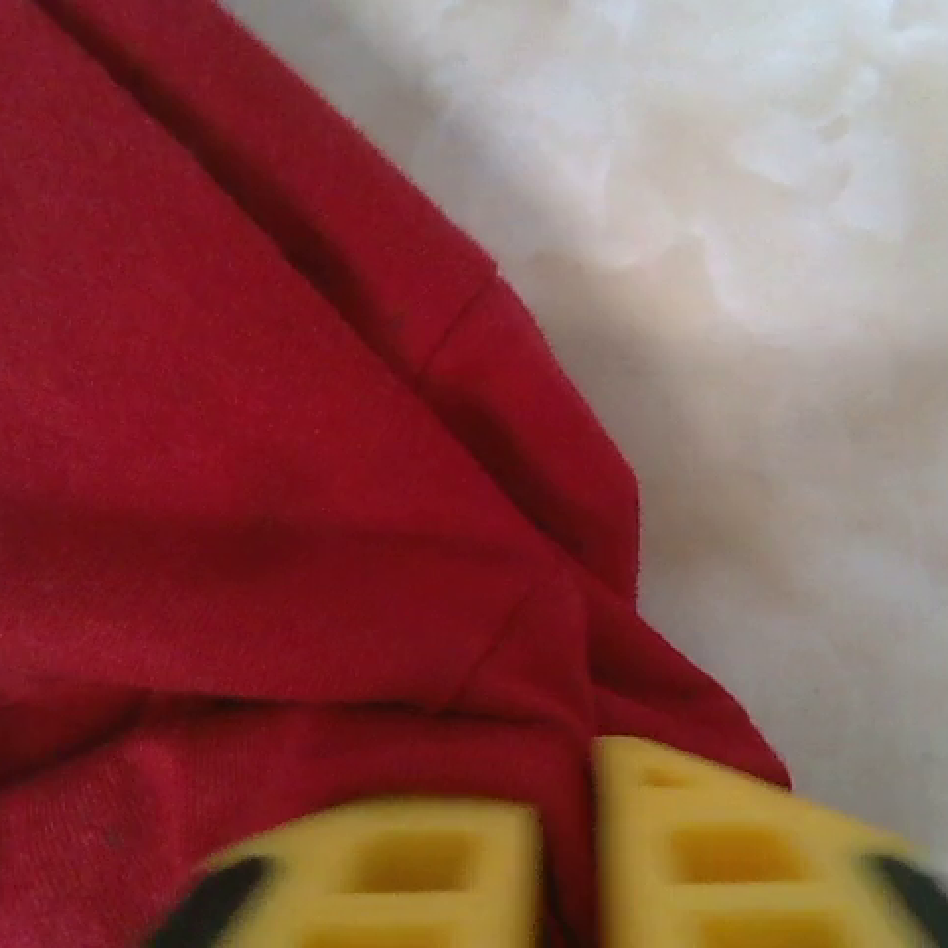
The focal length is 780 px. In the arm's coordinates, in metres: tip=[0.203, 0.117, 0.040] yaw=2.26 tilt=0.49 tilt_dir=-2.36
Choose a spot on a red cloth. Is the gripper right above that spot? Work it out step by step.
Red cloth: pixel (287, 508)
Spot straight below the gripper: (572, 776)
Offset right in the image ≈ -0.034 m
Offset up in the image ≈ 0.032 m
Image right, in the arm's axes = (cos(yaw), sin(yaw)) = (cos(2.26), sin(2.26)) = (-0.636, 0.772)
Image up, in the arm's axes = (-sin(yaw), cos(yaw)) = (-0.772, -0.636)
Move = offset right × image right + offset up × image up = -0.034 × (-0.636, 0.772) + 0.032 × (-0.772, -0.636) = (-0.003, -0.047) m
Target = tip + move = (0.203, 0.117) + (-0.003, -0.047) = (0.200, 0.070) m
Length of the move = √((-0.003)² + (-0.047)²) = 0.047 m
Lined up (within 0.02 m)? 0.047 ≥ 0.02, so no
